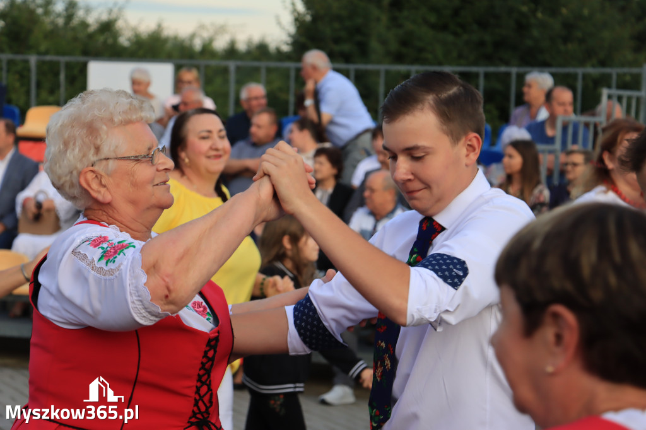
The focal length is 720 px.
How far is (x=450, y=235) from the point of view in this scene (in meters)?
2.10

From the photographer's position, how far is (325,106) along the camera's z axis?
8.38 meters

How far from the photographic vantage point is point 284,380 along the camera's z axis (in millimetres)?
4379

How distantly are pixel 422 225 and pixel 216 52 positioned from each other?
26.8 metres

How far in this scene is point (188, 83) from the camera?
962cm

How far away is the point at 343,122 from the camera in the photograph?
8492mm

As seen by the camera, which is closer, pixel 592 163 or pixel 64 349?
pixel 64 349

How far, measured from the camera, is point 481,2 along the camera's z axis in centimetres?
2181

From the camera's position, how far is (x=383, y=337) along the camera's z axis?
224cm

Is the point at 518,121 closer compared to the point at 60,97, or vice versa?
the point at 518,121

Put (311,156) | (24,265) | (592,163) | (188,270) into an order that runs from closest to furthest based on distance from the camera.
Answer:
(188,270) → (24,265) → (592,163) → (311,156)

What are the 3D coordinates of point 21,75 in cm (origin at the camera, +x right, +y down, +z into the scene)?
(-582, -270, 1398)

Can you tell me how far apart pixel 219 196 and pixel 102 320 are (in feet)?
8.79

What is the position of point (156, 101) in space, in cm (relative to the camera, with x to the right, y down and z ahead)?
(-226, -154, 978)

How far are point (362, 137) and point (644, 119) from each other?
3.47 m

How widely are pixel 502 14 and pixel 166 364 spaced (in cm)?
2100

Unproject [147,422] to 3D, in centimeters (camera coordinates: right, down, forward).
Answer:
(-50, 59, 207)

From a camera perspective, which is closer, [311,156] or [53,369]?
[53,369]

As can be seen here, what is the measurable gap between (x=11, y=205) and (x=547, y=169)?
238 inches

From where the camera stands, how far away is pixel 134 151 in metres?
2.23

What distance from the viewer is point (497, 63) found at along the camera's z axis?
2161 cm

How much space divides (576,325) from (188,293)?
1.03 meters

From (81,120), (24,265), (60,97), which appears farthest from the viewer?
(60,97)
